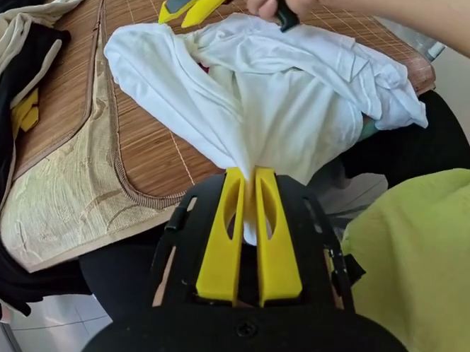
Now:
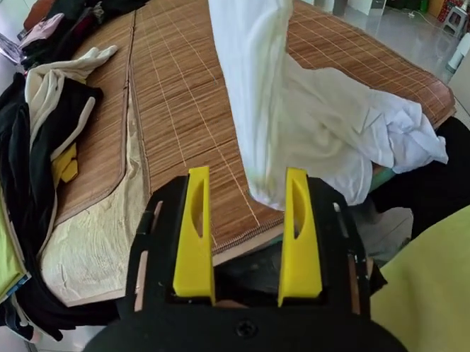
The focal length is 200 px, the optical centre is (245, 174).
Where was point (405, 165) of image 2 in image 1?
[388, 122]
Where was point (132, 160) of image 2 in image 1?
[99, 99]
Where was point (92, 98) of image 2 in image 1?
[58, 41]
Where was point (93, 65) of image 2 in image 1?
[63, 10]
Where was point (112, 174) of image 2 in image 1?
[75, 117]
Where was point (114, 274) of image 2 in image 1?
[76, 226]
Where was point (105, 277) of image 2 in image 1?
[67, 231]
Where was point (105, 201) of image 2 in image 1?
[67, 144]
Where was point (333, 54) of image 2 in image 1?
[321, 14]
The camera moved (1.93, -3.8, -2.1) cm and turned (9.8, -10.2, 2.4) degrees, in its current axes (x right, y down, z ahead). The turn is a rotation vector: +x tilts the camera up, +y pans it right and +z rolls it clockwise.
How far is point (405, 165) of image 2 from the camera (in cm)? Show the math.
Same point in image 1: (388, 122)
Lens distortion: too large to triangulate
Depth by eye ≈ 26.5 cm
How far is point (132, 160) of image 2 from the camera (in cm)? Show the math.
Same point in image 1: (99, 99)
Lens distortion: too large to triangulate
Depth by eye ≈ 35.4 cm
